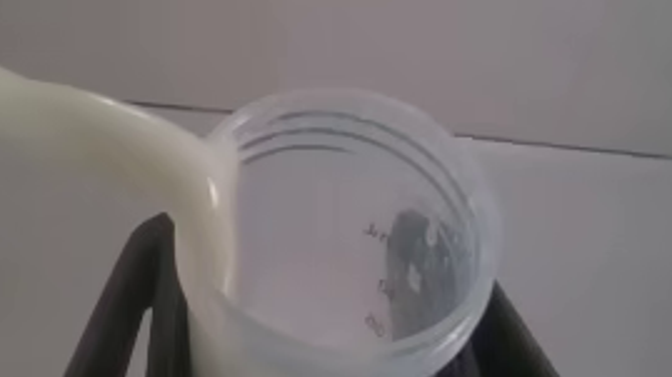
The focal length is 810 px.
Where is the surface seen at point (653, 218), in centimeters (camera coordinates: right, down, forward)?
(45.7, 4.9, 125.6)

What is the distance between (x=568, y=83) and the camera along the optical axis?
1.261 m

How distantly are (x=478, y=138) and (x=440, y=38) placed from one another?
153 millimetres

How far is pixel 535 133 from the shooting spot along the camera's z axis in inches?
49.38

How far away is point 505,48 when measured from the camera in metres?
1.240

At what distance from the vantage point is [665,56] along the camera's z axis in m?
1.285

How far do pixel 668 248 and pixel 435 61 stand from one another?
1.435ft

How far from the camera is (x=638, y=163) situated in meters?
1.267

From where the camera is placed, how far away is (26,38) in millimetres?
1080

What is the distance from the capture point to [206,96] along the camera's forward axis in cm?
113.1

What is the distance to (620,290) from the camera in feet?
4.014

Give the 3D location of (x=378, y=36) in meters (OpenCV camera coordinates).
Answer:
(0.054, -0.211, 1.189)

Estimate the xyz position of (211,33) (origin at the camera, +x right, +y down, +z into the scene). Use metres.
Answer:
(-0.175, -0.211, 1.133)

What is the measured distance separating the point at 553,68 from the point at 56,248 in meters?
0.756

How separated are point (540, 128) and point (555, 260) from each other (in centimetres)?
19.7

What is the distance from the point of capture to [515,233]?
120.2 centimetres
